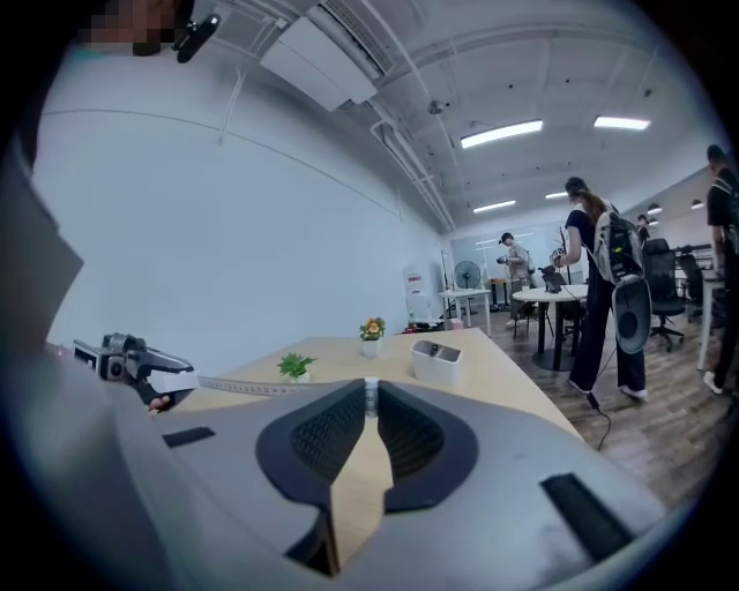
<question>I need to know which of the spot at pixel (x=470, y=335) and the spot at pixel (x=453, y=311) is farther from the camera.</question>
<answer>the spot at pixel (x=453, y=311)</answer>
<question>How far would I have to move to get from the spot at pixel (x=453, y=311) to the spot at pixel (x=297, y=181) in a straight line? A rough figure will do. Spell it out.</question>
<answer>fifteen feet</answer>
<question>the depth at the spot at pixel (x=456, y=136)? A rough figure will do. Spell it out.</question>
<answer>eight feet</answer>
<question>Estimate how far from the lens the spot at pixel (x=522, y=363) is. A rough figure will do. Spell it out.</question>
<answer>five feet</answer>
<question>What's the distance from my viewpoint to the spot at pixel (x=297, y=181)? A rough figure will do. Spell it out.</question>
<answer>four feet</answer>
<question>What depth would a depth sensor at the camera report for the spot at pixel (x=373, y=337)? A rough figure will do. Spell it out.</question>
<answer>two feet</answer>
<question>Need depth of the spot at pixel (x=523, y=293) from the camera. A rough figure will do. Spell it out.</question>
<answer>five feet</answer>
